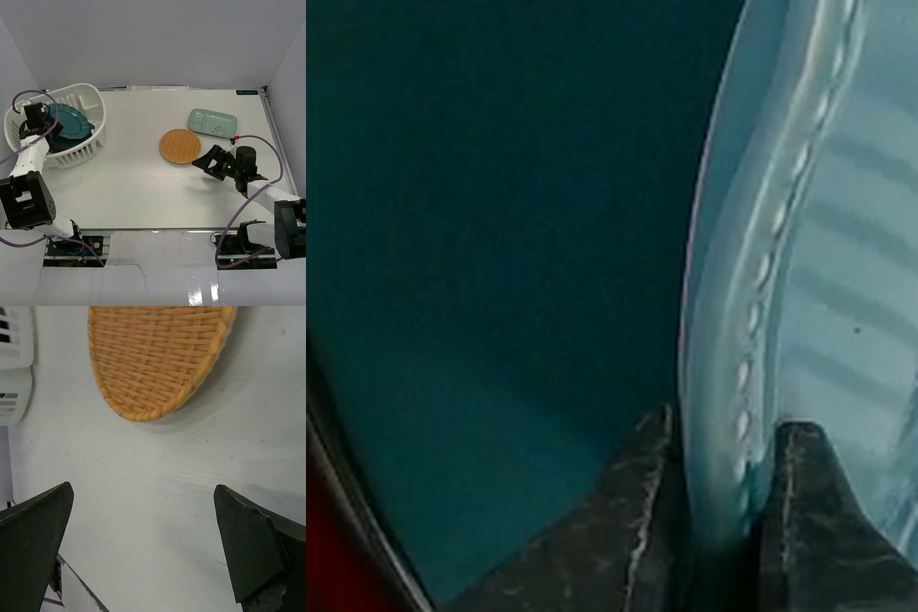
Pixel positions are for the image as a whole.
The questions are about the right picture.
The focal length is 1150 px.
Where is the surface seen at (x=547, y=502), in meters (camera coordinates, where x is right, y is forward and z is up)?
(-0.010, 0.183, -0.031)

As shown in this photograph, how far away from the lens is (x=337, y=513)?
0.605 feet

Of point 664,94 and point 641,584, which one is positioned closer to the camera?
point 641,584

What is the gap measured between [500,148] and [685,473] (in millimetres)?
76

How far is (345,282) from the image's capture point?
0.173 m

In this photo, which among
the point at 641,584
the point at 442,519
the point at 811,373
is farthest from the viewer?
the point at 442,519

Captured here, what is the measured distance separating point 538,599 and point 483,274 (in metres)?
0.096

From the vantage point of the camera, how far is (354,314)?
17.4 cm

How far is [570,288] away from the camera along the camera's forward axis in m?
0.184

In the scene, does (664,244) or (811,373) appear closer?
(811,373)

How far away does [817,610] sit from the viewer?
0.083m

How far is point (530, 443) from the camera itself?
18.2 cm

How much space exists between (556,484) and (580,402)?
0.044ft

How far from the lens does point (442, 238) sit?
0.177 meters

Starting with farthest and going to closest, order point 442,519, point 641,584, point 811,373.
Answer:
point 442,519 > point 811,373 > point 641,584

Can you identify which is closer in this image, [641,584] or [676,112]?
[641,584]

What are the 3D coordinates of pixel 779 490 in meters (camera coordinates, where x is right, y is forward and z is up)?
(0.017, 0.114, -0.018)

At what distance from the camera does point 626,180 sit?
0.186 metres

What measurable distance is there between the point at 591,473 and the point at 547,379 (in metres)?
0.017

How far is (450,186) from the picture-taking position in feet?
0.582

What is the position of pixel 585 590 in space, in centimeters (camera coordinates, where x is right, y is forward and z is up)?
(-0.2, 8.9, -2.2)

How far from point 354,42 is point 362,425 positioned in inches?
2.19
